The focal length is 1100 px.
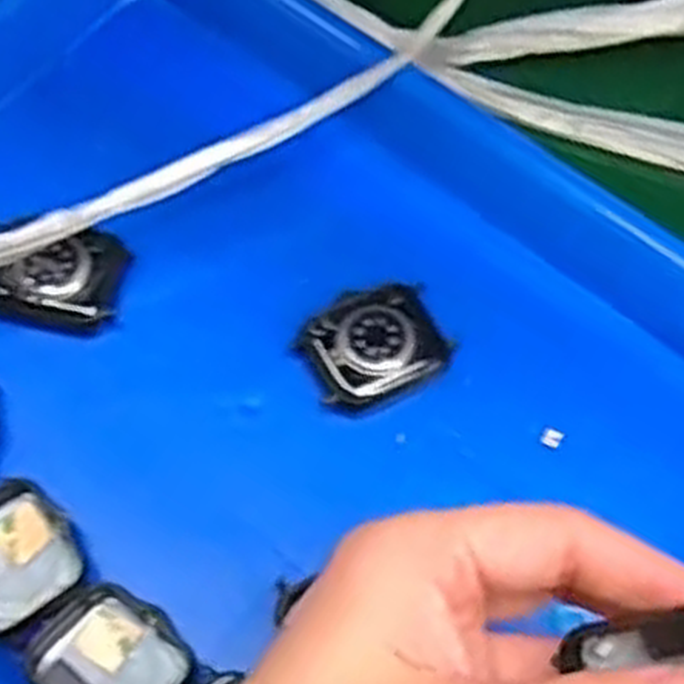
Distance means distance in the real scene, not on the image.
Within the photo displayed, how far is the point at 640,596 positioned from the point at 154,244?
0.681ft

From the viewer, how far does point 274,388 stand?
1.174ft

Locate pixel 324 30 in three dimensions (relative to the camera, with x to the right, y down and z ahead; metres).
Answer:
(-0.007, -0.117, 0.435)

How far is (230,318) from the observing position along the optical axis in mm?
370

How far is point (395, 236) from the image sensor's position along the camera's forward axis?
1.251 ft

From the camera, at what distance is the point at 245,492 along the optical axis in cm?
34.2

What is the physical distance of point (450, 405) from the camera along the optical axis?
35.8cm

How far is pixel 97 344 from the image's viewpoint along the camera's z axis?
1.192ft

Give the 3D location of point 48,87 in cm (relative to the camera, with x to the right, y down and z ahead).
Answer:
(-10.7, -9.2, 41.3)

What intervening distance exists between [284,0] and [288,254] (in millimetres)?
109

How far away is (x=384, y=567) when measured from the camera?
23.9 centimetres

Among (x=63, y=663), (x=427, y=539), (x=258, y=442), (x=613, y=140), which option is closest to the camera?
(x=427, y=539)

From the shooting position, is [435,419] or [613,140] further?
[613,140]

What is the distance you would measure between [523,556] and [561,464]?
0.377 feet

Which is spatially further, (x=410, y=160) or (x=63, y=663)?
(x=410, y=160)

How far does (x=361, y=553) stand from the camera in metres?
0.24

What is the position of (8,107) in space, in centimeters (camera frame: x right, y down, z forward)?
(-12.0, -8.3, 40.5)

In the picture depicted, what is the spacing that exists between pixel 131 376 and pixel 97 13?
14.3 cm

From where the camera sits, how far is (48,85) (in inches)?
16.23

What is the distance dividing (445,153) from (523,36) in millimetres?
70

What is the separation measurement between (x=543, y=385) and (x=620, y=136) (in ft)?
0.35

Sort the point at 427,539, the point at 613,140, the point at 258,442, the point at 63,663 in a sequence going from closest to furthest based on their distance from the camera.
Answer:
1. the point at 427,539
2. the point at 63,663
3. the point at 258,442
4. the point at 613,140
